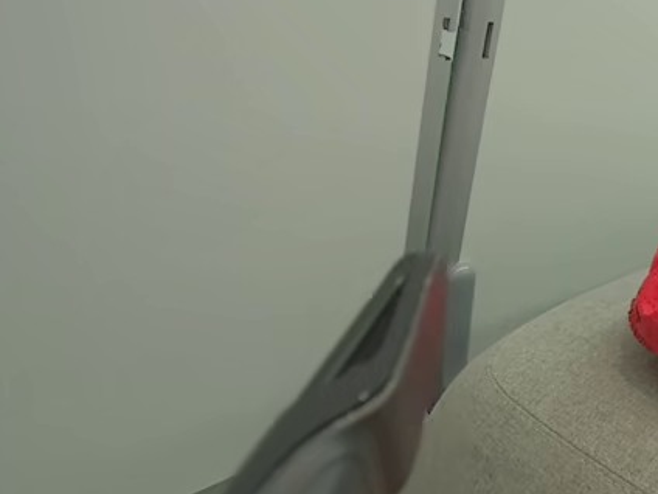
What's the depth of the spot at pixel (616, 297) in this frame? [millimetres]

About 548 mm from the camera.

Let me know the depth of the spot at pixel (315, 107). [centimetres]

Somewhere near 64.5 cm.

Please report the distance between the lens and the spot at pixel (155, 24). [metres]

It's 0.548 m away.

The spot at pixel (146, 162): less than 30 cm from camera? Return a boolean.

False

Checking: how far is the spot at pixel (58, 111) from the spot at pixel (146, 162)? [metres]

I get 0.068 m.

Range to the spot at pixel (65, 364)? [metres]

About 0.618 m from the camera.

